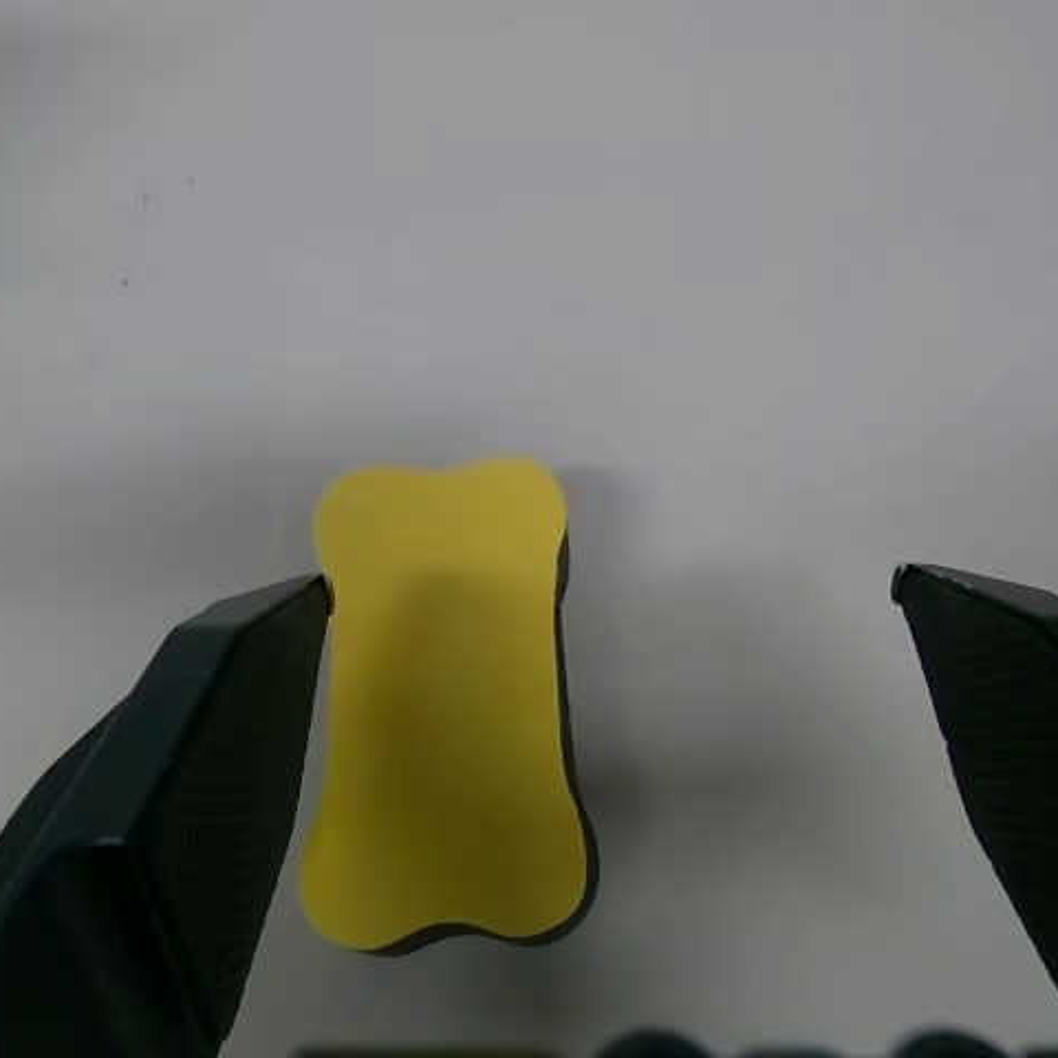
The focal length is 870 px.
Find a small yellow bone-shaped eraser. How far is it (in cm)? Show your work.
Location: (448, 702)
Opposite edges: (421, 471), (453, 932)
Span in pixels = sqrt((453 - 421)^2 + (932 - 471)^2) = 462 px
True span ≈ 6.1 cm
Depth = focal length * true span / span in pixels = 870 * 6.1 / 462 = 11.5 cm
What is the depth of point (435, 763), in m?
0.107
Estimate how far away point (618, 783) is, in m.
0.119
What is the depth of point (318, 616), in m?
0.094
